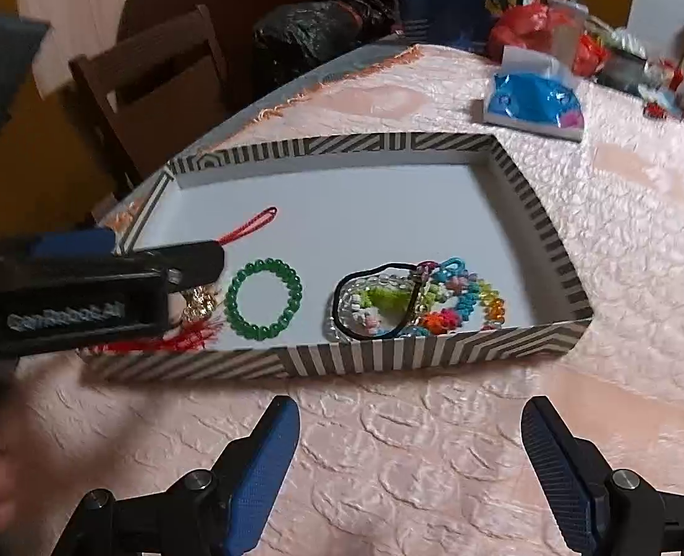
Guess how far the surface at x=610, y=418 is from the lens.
Around 17.6 centimetres.
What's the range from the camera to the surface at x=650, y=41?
I'd estimate 157.3 centimetres.
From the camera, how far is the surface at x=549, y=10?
Estimated at 48.0 centimetres.
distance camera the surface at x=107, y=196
69.4 centimetres from the camera.
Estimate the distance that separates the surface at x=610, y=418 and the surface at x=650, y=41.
The distance is about 291.7 centimetres.
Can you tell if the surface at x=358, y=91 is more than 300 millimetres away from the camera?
yes
